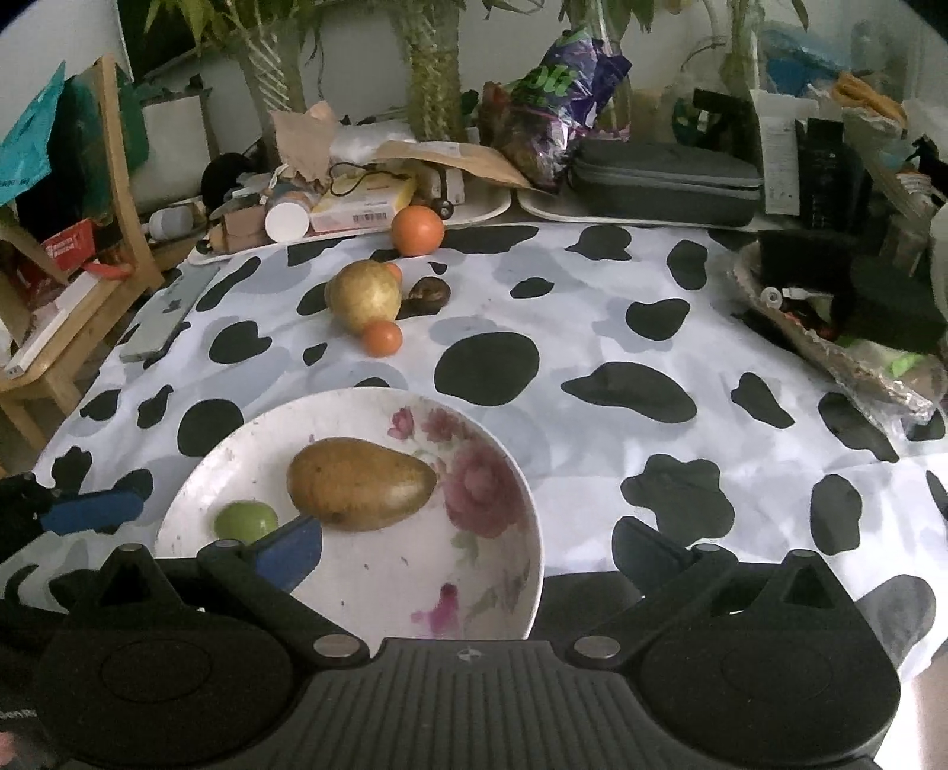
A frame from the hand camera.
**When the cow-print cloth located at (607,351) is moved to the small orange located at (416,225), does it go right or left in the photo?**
left

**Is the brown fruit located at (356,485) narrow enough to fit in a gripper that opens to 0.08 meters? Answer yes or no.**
yes

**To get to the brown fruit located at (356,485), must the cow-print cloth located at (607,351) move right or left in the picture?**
left

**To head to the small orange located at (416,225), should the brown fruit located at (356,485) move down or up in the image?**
up

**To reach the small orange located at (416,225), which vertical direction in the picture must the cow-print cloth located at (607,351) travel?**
up

